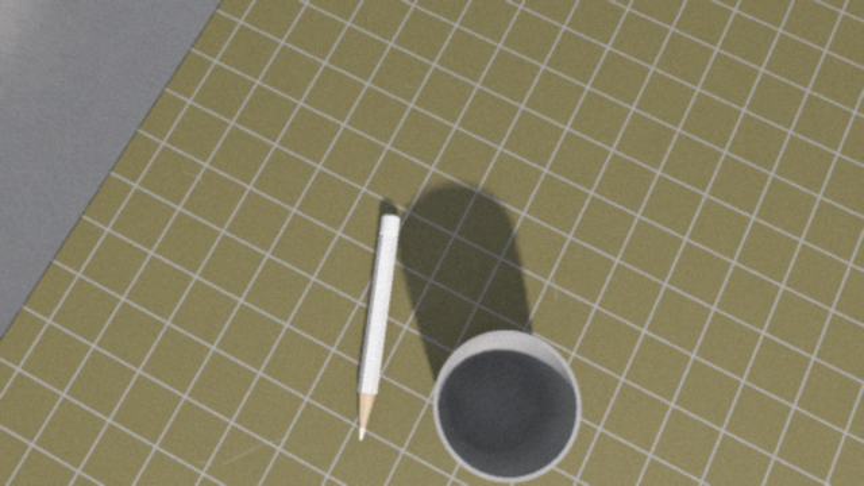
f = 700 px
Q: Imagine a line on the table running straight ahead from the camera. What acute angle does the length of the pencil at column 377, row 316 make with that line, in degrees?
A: 6
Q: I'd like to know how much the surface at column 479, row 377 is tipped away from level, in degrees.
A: 0
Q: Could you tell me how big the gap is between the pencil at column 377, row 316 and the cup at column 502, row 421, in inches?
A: 1.1
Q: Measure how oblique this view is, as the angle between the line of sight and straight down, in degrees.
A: 13
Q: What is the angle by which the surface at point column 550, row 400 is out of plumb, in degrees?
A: 6
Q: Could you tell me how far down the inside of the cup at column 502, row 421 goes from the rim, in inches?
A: 2.1
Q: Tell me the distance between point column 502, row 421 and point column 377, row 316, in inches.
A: 2.7
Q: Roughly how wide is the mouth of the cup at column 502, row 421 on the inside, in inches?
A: 1.9
